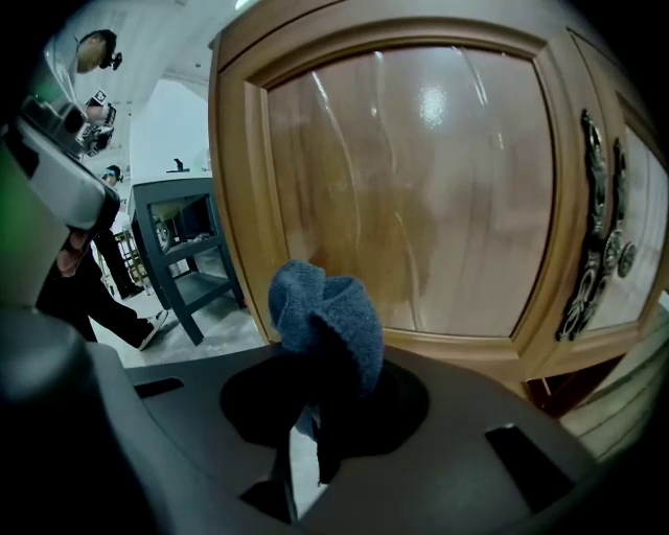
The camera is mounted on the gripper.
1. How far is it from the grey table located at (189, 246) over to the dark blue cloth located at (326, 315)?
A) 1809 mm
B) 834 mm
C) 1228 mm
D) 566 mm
B
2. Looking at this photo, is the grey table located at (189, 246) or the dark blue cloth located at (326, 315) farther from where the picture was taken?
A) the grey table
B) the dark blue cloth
A
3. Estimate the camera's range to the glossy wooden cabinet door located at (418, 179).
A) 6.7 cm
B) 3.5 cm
A
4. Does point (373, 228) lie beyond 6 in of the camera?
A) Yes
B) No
B
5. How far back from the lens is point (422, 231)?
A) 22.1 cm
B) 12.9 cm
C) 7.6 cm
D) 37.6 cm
C
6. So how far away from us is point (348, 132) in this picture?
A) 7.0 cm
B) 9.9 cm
A
